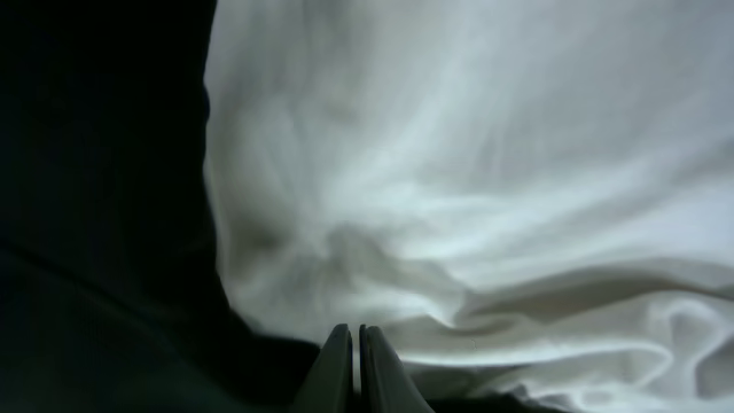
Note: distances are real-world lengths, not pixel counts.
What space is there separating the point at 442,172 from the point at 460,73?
0.03 metres

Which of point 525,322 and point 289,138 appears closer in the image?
point 289,138

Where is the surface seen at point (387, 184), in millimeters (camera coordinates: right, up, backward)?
(8, 7, -121)

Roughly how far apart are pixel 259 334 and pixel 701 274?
16.4 centimetres

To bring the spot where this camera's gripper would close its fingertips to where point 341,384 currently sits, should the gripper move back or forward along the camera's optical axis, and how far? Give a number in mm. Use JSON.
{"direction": "back", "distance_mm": 32}

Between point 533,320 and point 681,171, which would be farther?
point 533,320

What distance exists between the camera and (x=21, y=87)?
0.10 m

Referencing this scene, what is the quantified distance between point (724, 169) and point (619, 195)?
27mm

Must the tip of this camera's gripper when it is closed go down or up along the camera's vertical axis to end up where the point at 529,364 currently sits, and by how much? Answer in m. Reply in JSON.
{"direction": "down", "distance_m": 0.032}

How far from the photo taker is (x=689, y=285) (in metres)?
0.13

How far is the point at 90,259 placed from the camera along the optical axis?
0.13 meters

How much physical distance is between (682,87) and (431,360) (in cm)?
11.9

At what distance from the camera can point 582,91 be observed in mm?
97

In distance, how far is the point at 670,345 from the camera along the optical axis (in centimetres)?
14.2

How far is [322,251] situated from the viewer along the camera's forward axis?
13.5cm

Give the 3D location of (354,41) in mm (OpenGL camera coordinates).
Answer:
(-2, 42, -96)

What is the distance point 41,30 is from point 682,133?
0.17m

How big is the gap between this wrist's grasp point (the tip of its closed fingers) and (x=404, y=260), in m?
0.05

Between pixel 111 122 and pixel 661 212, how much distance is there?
0.557ft

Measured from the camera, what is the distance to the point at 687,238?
0.12 m

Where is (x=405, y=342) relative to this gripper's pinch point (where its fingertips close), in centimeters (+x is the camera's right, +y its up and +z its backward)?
(1.7, -2.0, -5.4)

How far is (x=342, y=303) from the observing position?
141mm

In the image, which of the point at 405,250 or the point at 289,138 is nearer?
the point at 289,138

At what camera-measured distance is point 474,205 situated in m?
0.12

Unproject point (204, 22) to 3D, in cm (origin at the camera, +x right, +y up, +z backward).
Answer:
(-4.0, 4.7, -9.4)
